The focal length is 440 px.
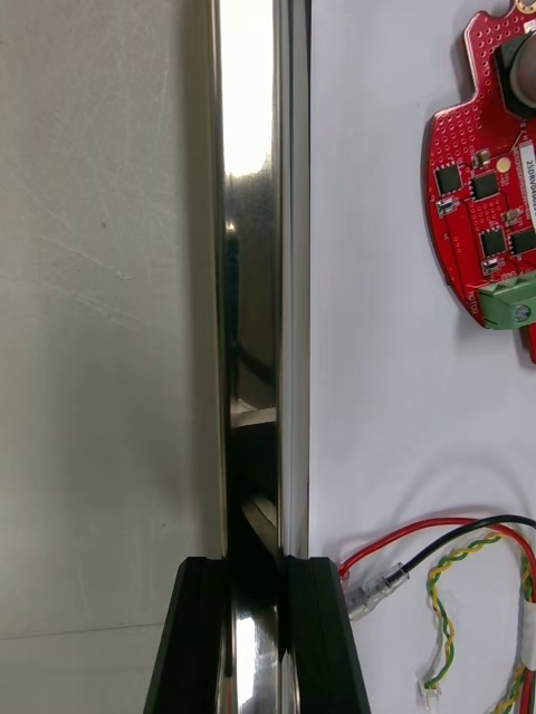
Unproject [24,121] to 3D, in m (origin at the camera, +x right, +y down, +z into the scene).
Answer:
(-0.051, -0.051, 0.095)

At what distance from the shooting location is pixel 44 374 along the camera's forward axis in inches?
4.18

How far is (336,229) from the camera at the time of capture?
0.366ft

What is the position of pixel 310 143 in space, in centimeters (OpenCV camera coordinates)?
(1.3, -5.4, 11.0)

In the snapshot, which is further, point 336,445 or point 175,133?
point 336,445

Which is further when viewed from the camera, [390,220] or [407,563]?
[407,563]

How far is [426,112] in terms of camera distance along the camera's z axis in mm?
107

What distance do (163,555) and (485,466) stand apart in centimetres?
9.7

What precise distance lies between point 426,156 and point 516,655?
0.165m

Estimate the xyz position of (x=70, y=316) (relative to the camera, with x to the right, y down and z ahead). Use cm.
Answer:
(-4.5, -1.0, 10.4)

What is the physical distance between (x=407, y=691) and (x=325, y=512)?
75 mm

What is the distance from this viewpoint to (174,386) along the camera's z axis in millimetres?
112

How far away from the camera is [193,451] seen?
11.6 cm

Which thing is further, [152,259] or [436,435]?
[436,435]

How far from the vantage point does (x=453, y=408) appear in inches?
4.95

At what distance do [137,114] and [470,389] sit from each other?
111 millimetres

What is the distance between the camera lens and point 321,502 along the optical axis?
130 millimetres

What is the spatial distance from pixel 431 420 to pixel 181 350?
0.239ft

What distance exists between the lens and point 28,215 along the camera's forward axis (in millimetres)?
98

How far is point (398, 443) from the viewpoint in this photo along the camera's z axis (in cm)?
12.5

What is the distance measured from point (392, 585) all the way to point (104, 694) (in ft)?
0.300
